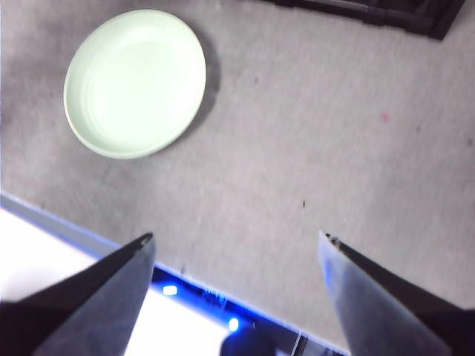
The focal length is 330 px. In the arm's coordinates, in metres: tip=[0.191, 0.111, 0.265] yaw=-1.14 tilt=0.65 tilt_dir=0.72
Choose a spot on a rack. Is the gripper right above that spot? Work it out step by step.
Rack: pixel (372, 11)
Going straight down, the gripper lands at: (288, 256)
Gap right in the picture ≈ 0.102 m
Gap up in the picture ≈ 0.273 m
Picture right, in the arm's axes = (cos(yaw), sin(yaw)) = (cos(-1.14), sin(-1.14)) = (0.418, -0.909)
Picture up, in the arm's axes = (-sin(yaw), cos(yaw)) = (0.909, 0.418)
Move = gap right × picture right + gap up × picture up = 0.102 × (0.418, -0.909) + 0.273 × (0.909, 0.418) = (0.291, 0.021) m
New position = tip + move = (0.191, 0.111) + (0.291, 0.021) = (0.482, 0.132) m
Length of the move = √(0.291² + 0.021²) = 0.292 m
Lined up (within 0.02 m)? 0.292 ≥ 0.02, so no
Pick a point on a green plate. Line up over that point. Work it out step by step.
Green plate: pixel (134, 82)
Going straight down, the gripper lands at: (288, 256)
Gap right in the picture ≈ -0.203 m
Gap up in the picture ≈ 0.228 m
Picture right, in the arm's axes = (cos(yaw), sin(yaw)) = (cos(-1.14), sin(-1.14)) = (0.418, -0.909)
Picture up, in the arm's axes = (-sin(yaw), cos(yaw)) = (0.909, 0.418)
Move = gap right × picture right + gap up × picture up = -0.203 × (0.418, -0.909) + 0.228 × (0.909, 0.418) = (0.122, 0.280) m
New position = tip + move = (0.191, 0.111) + (0.122, 0.280) = (0.313, 0.391) m
Length of the move = √(0.122² + 0.280²) = 0.305 m
Lined up already (within 0.02 m)? 0.305 ≥ 0.02, so no
